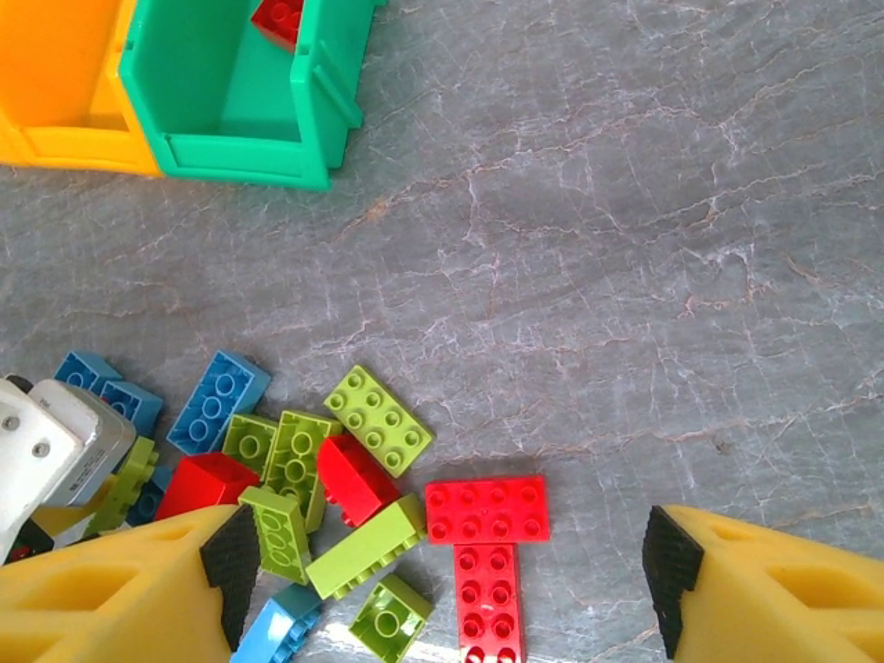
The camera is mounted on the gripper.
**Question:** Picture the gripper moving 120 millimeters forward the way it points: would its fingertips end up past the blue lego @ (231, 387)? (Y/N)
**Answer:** N

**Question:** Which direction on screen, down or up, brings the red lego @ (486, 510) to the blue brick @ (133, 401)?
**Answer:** Up

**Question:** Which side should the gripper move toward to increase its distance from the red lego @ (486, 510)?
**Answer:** Left

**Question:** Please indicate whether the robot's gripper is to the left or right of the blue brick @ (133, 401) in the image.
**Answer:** Right

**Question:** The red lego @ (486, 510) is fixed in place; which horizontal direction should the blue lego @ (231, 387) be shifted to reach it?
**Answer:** Right

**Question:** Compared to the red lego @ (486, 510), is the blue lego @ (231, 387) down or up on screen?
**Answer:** Up

